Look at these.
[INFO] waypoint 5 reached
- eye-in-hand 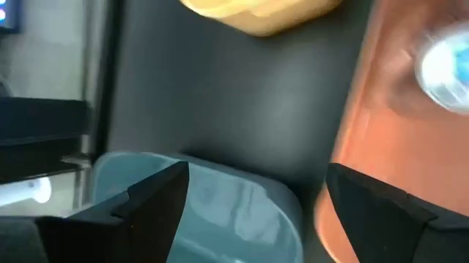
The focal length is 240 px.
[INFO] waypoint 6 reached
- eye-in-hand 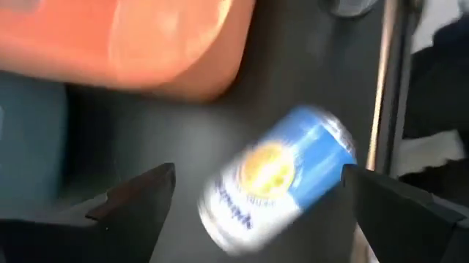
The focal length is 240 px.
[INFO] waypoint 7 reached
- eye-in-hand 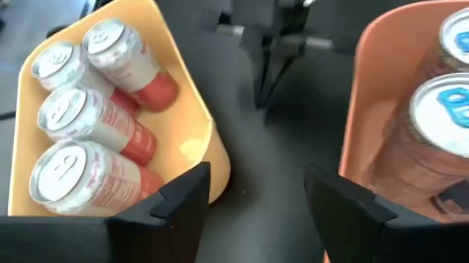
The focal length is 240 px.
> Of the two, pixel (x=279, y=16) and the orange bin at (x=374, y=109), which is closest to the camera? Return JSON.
{"value": "pixel (x=279, y=16)"}
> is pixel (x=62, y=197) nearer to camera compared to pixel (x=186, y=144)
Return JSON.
{"value": true}
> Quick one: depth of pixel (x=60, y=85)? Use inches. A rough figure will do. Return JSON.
{"value_in": 10}
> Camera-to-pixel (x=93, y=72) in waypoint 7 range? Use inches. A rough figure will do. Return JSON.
{"value_in": 11}
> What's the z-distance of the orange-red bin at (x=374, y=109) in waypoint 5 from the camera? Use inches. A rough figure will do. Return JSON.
{"value_in": 11}
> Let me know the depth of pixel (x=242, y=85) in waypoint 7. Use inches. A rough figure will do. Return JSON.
{"value_in": 13}
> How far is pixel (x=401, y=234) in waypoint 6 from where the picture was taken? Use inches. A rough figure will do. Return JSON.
{"value_in": 3}
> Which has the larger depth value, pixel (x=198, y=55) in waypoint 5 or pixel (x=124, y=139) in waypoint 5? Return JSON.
{"value": "pixel (x=124, y=139) in waypoint 5"}
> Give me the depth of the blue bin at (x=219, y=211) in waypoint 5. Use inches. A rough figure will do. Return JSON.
{"value_in": 15}
